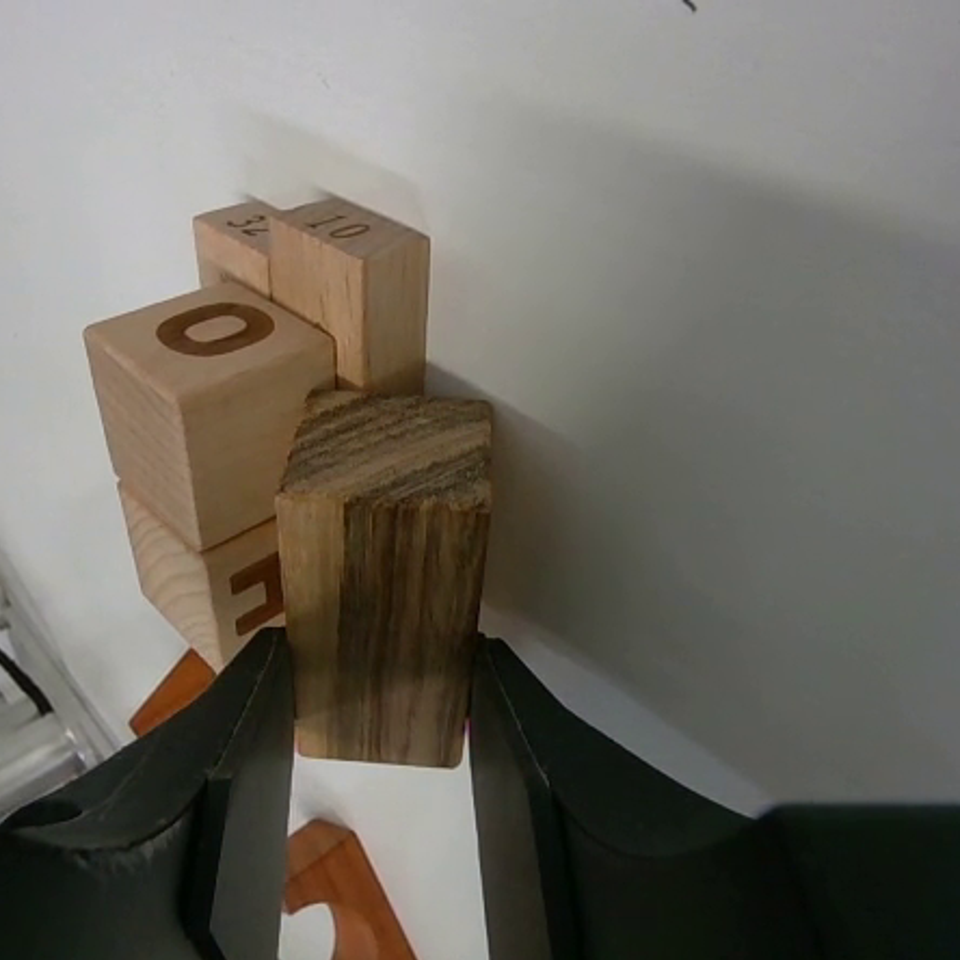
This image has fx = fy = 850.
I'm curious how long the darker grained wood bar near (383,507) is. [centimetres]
6.3
